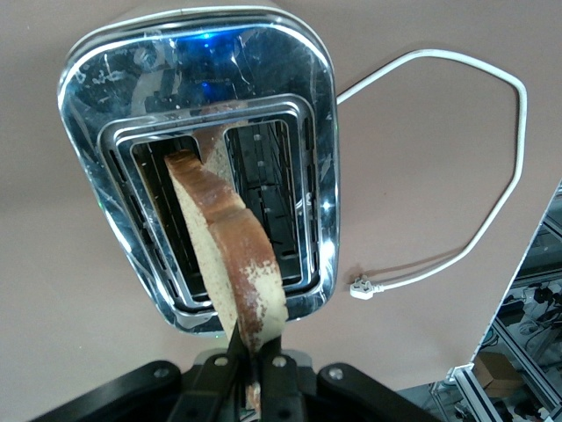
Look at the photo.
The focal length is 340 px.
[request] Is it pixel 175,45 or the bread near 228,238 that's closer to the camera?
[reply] the bread near 228,238
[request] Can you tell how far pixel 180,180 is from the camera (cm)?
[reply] approximately 16.3 centimeters
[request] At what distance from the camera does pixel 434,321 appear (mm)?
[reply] approximately 678 millimeters
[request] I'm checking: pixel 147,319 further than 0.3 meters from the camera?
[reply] yes
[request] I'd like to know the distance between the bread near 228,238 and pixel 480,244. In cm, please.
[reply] approximately 56.0 centimeters
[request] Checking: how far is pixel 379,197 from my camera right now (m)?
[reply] approximately 0.467 meters
